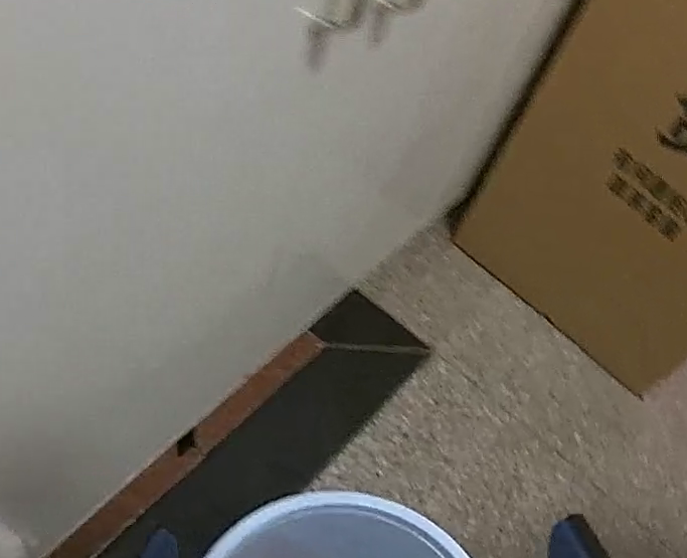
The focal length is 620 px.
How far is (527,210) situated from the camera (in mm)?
933

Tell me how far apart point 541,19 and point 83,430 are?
2.197 feet

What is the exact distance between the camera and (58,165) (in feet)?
0.844

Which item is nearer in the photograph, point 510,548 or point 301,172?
point 301,172

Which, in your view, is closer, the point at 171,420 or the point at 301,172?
the point at 301,172

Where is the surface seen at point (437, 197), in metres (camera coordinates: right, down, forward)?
(0.133, -0.119, 0.881)

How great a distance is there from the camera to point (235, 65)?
0.319 m

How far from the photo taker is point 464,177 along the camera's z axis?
36.93 inches

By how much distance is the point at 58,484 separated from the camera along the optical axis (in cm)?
45.8

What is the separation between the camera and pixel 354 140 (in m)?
0.520

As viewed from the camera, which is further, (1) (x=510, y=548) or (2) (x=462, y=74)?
(1) (x=510, y=548)

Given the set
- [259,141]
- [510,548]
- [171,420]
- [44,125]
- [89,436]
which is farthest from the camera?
[510,548]

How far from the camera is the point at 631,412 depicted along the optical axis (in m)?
0.933

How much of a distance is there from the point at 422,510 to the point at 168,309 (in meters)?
0.461

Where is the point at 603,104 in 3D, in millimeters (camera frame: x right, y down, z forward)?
(347, -247, 769)

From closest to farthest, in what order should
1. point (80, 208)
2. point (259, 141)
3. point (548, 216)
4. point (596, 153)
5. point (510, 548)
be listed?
point (80, 208)
point (259, 141)
point (510, 548)
point (596, 153)
point (548, 216)

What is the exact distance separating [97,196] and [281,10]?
13.8cm

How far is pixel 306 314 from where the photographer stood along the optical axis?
75.5 cm

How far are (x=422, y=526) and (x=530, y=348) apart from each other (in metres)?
0.566

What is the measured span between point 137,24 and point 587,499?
835 mm

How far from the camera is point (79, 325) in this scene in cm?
35.5

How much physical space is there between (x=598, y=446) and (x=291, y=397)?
47.9cm

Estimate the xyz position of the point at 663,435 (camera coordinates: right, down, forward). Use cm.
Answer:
(54.1, 25.0, 92.2)
